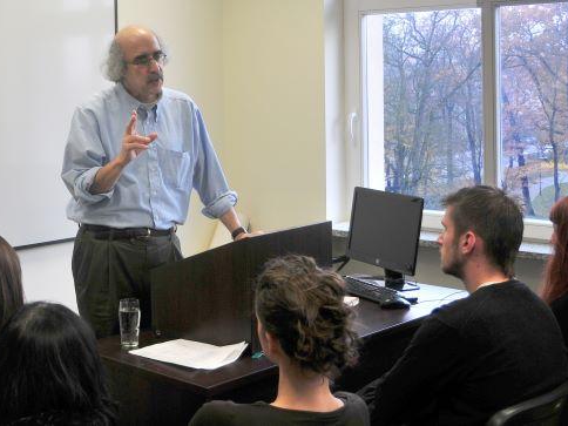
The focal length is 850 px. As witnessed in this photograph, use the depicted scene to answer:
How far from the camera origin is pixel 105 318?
9.82ft

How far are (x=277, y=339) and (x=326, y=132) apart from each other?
286 cm

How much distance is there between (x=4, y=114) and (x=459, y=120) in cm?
215

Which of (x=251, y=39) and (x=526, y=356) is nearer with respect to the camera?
(x=526, y=356)

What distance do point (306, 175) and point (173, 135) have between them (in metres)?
1.47

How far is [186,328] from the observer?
258cm

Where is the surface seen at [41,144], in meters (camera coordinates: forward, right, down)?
(3.70, -1.06, -0.30)

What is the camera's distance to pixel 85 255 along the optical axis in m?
3.00

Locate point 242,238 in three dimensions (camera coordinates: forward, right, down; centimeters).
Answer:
(253, -12, 8)

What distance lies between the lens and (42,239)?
3.76m

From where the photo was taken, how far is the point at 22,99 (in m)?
3.61

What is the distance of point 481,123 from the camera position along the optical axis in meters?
4.14

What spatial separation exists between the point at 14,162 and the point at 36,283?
0.56m

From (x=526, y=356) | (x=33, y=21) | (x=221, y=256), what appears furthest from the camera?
(x=33, y=21)

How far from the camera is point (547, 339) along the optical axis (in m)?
2.01

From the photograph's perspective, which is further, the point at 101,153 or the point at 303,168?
the point at 303,168

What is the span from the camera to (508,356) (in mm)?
1959

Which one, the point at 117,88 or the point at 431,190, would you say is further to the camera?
the point at 431,190

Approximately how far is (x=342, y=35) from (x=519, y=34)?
37.9 inches

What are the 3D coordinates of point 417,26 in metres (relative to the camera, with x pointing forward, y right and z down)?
(4.33, 0.68, -0.95)

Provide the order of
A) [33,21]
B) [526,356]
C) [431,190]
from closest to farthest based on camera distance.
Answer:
[526,356], [33,21], [431,190]

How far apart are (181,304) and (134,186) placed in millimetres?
626

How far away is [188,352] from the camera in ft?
8.07
